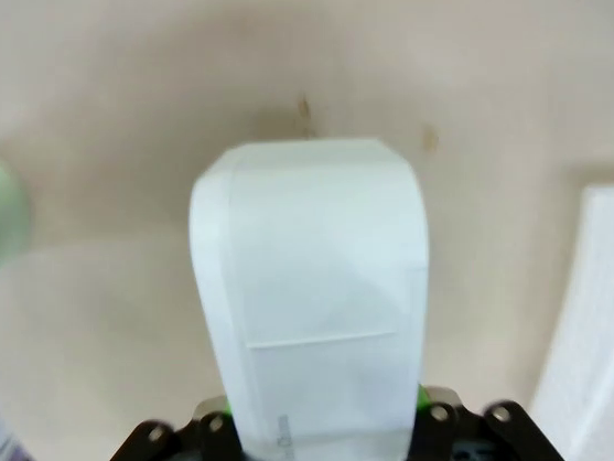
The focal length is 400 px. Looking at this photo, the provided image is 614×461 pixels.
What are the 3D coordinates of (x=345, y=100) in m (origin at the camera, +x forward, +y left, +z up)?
(0.172, -0.017, 0.058)

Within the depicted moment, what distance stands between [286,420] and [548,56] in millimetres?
196

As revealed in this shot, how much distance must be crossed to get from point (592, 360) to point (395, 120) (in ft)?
0.795

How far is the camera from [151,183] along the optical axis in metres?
0.187

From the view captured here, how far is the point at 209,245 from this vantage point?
7.1cm

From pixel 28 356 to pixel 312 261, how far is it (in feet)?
0.919

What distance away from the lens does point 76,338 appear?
22.8 cm

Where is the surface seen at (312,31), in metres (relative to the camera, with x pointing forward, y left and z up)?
(0.160, -0.003, 0.087)

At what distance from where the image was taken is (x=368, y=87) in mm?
170

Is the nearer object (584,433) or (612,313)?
(612,313)

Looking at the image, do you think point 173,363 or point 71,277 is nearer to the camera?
point 71,277

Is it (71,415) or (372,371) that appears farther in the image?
(71,415)

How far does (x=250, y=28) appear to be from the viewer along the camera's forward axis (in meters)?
0.158

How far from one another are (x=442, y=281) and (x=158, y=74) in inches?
7.07

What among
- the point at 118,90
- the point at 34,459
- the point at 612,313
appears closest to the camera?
the point at 118,90

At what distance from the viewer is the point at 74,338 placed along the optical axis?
0.228 m

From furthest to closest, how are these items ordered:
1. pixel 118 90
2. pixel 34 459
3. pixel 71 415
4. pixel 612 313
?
1. pixel 34 459
2. pixel 71 415
3. pixel 612 313
4. pixel 118 90

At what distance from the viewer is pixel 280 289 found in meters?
0.074

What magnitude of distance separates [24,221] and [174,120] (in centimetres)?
11.1

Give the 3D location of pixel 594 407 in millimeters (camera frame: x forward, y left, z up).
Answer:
(265, -259, -153)

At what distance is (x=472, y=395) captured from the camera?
9.78 inches

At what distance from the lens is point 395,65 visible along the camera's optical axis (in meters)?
0.165

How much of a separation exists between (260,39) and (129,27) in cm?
6.2
